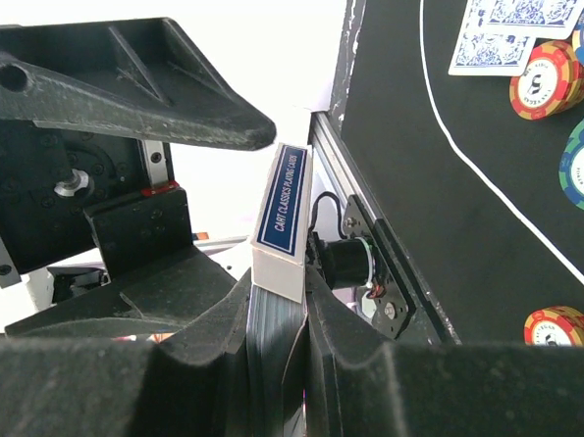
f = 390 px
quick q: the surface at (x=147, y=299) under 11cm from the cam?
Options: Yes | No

No

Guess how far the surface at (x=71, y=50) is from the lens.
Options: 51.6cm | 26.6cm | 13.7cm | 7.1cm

13.7cm

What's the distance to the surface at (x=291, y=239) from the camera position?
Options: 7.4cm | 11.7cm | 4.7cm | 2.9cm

11.7cm

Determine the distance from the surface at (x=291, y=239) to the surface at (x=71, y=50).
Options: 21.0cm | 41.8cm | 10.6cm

10.6cm

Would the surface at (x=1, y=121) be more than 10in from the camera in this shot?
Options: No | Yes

No

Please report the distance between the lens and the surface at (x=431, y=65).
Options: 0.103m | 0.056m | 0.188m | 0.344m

0.344m

